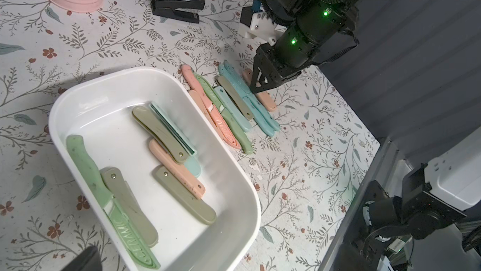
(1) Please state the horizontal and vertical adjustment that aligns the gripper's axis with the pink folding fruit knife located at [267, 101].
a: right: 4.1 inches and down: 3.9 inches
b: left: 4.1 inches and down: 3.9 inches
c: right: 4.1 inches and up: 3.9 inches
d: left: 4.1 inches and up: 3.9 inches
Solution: a
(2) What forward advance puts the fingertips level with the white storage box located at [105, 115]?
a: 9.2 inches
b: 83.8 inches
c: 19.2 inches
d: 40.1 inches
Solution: a
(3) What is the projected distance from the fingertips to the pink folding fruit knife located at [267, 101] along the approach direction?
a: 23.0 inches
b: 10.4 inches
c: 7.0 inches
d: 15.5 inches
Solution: d
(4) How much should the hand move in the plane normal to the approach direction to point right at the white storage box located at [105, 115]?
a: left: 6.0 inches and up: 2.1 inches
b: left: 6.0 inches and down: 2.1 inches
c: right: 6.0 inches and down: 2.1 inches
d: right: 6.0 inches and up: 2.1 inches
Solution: b
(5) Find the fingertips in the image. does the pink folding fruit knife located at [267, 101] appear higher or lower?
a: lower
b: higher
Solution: b
